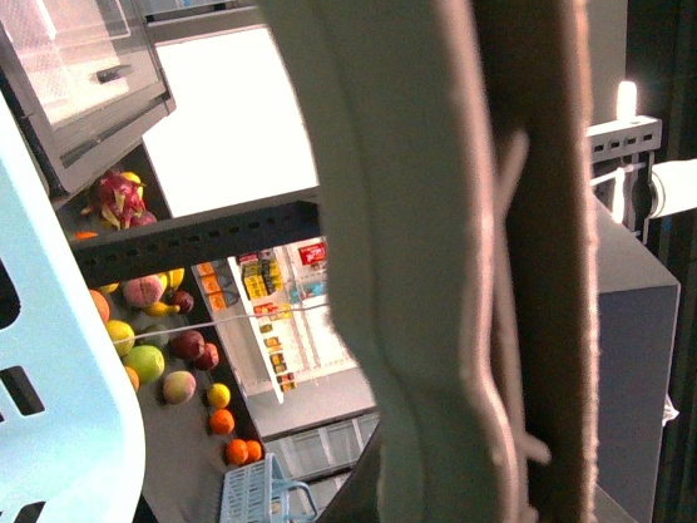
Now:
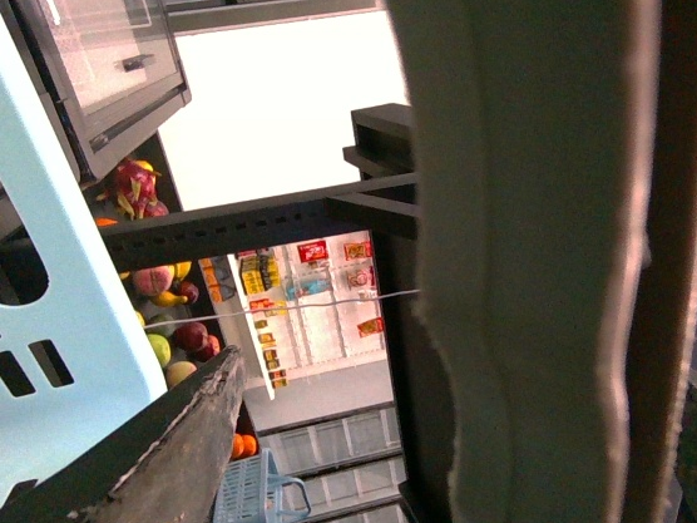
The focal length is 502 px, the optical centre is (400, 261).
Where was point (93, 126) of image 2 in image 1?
[65, 140]
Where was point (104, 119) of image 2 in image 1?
[78, 133]
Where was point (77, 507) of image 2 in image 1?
on the gripper
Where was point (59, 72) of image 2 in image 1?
[24, 88]
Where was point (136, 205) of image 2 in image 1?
[121, 216]
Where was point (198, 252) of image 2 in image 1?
[173, 263]
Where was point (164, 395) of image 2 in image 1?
on the gripper
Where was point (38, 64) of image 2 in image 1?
out of view
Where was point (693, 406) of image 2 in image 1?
on the gripper
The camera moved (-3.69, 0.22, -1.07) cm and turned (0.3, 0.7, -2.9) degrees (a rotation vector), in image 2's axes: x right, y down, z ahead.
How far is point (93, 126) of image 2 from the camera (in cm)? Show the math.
Same point in image 1: (65, 140)
Lens distortion: small
Corrected for the turn = (65, 140) rotated by (-0.3, -0.7, 2.9) degrees = (63, 125)
Shift in x = 63 − 93 = -30 px
Pixels from centre = 63 − 400 = -337 px
Depth = (focal length × move right − pixels from centre × move ahead) / shift = (502 × (-3.69) − (-337) × (-1.07)) / (-30) = (-1852.38 − 360.59) / (-30) = -2212.97 / (-30) = 73.8 cm
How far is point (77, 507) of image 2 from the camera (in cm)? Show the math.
Same point in image 1: it moves with the camera, so can't triangulate
Estimated depth ≈ 6.1 cm
